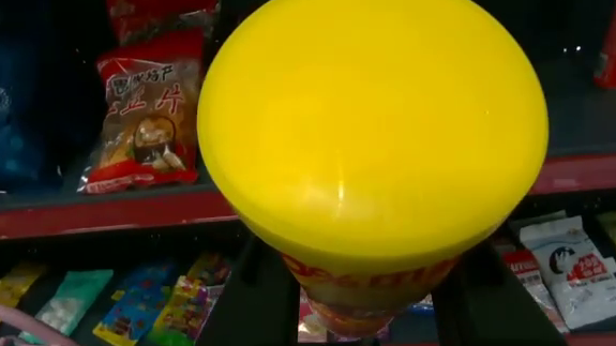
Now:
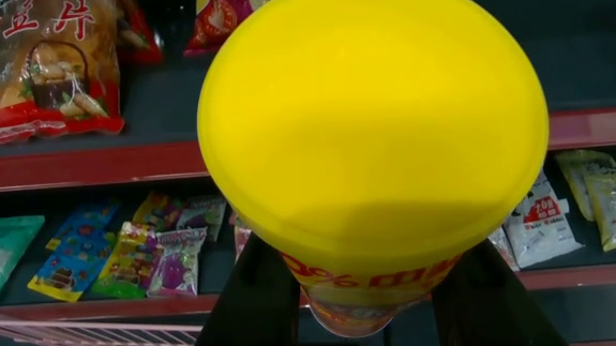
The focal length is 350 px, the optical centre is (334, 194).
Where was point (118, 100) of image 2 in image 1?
[194, 157]
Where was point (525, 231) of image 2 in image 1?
[570, 290]
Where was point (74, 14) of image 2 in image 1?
[170, 96]
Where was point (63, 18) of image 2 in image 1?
[163, 99]
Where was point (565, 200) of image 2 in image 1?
[611, 259]
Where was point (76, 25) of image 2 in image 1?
[171, 103]
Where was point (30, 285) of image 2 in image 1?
[95, 331]
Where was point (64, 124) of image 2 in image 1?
[153, 176]
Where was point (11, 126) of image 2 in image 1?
[114, 179]
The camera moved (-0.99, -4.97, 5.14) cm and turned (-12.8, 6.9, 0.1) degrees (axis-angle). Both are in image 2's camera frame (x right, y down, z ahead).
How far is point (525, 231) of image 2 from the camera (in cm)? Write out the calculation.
Same point in image 1: (570, 290)
Lens distortion: small
With the camera's turn undone = (570, 290) rotated by (12.8, -6.9, -0.1) degrees = (507, 205)
Shift in y = 205 − 231 = -26 px
Pixels from centre = 205 − 194 = 11 px
Depth = (focal length × move down − pixels from centre × move ahead) / shift = (350 × (-4.97) − 11 × 5.14) / (-26) = (-1739.5 − 56.54) / (-26) = -1796.04 / (-26) = 69.1 cm
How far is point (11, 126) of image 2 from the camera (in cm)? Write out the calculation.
Same point in image 1: (114, 179)
Lens distortion: small
With the camera's turn undone = (114, 179) rotated by (12.8, -6.9, -0.1) degrees = (40, 94)
Shift in y = 94 − 126 = -32 px
Pixels from centre = 94 − 194 = -100 px
Depth = (focal length × move down − pixels from centre × move ahead) / shift = (350 × (-4.97) − (-100) × 5.14) / (-32) = (-1739.5 − (-514)) / (-32) = -1225.5 / (-32) = 38.3 cm
